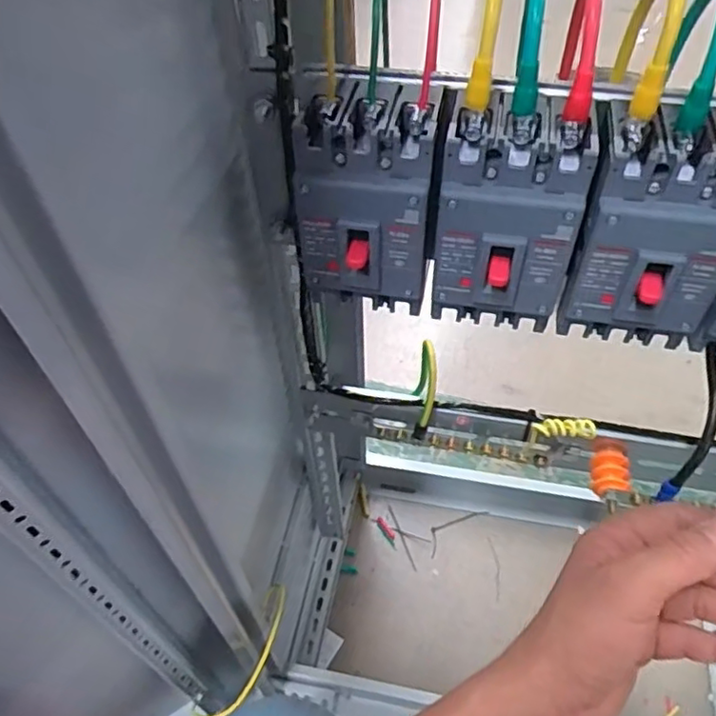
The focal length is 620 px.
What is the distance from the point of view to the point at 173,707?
0.597 meters

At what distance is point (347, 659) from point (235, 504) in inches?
18.20

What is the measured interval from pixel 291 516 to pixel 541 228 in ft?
1.658

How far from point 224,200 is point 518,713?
0.343m

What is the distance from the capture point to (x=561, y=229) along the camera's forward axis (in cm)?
32.9

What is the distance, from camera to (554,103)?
334mm

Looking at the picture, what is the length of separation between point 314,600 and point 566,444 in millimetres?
489

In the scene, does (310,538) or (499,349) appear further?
(499,349)

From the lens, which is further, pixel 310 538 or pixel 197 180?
pixel 310 538

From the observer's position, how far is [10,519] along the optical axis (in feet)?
0.864

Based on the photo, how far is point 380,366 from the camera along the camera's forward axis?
1.205 meters

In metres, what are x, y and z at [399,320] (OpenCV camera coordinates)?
(0.079, -0.072, 1.185)

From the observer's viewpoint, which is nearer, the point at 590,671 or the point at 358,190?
the point at 590,671

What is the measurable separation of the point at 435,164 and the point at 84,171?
17.2 cm

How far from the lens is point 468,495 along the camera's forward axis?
994mm

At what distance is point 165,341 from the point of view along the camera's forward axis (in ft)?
1.258

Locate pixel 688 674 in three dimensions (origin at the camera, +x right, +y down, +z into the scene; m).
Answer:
(0.438, 0.419, 0.822)

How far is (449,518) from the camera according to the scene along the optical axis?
3.227ft

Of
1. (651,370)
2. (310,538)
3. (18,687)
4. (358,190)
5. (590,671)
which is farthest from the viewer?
(651,370)

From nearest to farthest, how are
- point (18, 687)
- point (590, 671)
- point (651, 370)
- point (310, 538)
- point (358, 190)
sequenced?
point (590, 671), point (358, 190), point (18, 687), point (310, 538), point (651, 370)

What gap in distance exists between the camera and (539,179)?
1.063 ft

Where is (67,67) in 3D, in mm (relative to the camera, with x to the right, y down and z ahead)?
(-107, -107, 229)

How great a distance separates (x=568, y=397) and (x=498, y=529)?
33.1 cm
